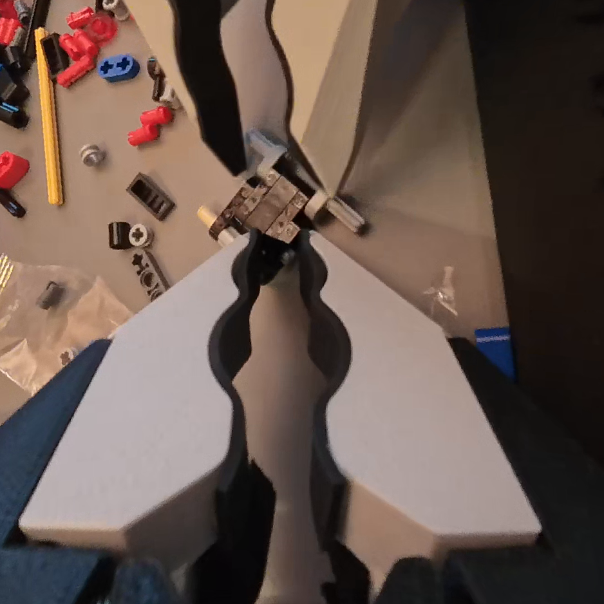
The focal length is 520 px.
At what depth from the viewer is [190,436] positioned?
2.96 inches

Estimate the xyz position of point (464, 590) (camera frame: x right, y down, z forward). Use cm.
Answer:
(1.8, 3.3, 6.0)

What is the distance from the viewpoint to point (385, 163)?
149 mm

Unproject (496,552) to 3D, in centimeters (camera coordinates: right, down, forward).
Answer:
(2.3, 3.0, 6.3)

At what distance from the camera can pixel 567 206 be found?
115 mm

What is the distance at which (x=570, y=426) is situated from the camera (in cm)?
11.4

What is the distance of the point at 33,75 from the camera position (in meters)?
0.200

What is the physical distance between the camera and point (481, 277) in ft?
0.452

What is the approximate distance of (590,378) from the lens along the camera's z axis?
0.111 m

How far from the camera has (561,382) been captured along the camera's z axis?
0.379ft

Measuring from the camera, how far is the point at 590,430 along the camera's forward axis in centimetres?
11.1
